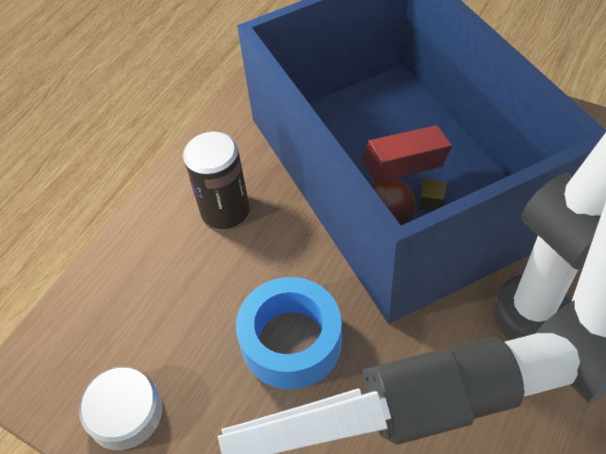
(1) What's the spatial distance between the block @ 406,153 and the surface at 248,104?
[A] 161 millimeters
[B] 303 millimeters
Solution: [B]
(2) What's the spatial distance between the can @ 120,408 and the surface at 578,288?
[A] 241 millimeters
[B] 1723 millimeters
[C] 895 millimeters
[D] 465 millimeters
Solution: [D]
(3) What's the spatial distance between the surface at 489,51 and the surface at 540,279?
[A] 416 millimeters
[B] 821 millimeters
[C] 296 millimeters
[D] 585 millimeters
Solution: [C]
